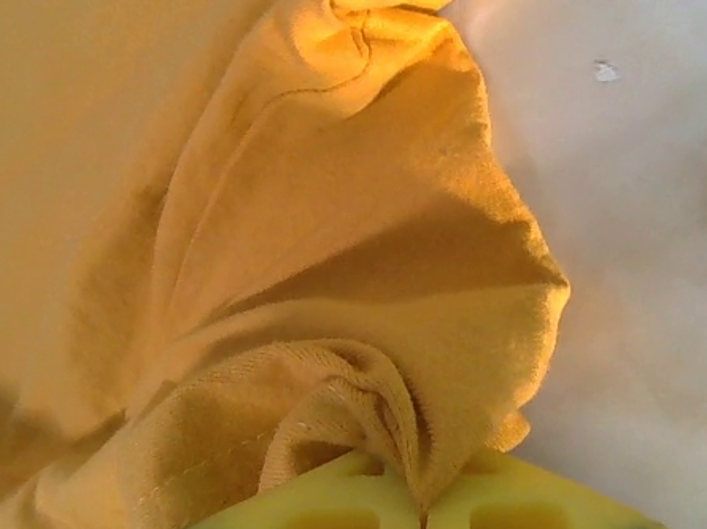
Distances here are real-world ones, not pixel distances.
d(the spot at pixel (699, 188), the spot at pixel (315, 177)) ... 8.4 centimeters
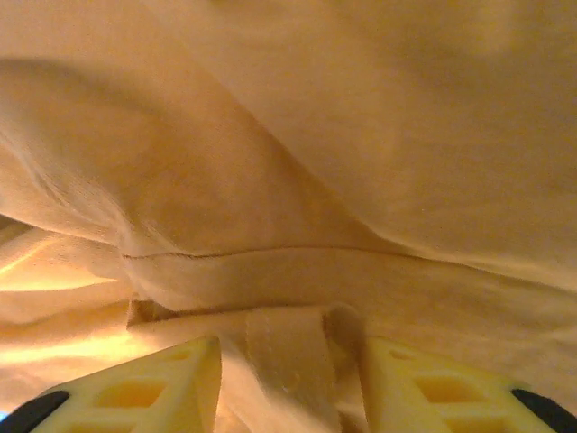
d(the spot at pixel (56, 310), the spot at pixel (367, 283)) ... 11.5 centimeters
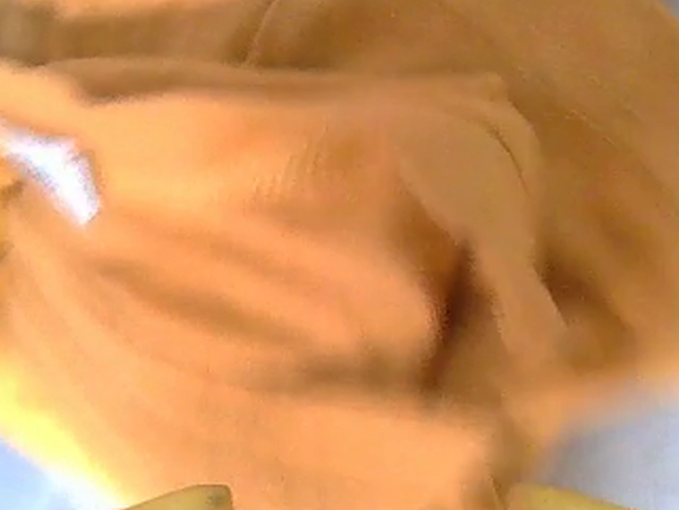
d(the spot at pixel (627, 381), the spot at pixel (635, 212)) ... 2.9 centimeters
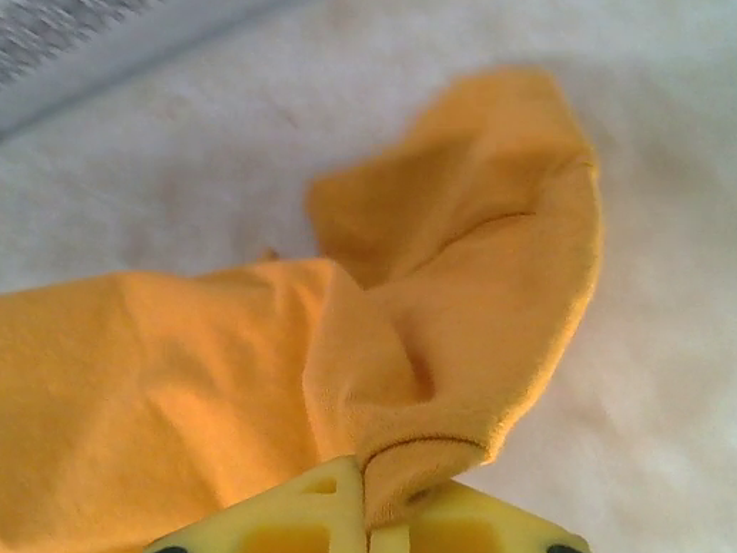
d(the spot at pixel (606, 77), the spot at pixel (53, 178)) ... 56.7 centimeters
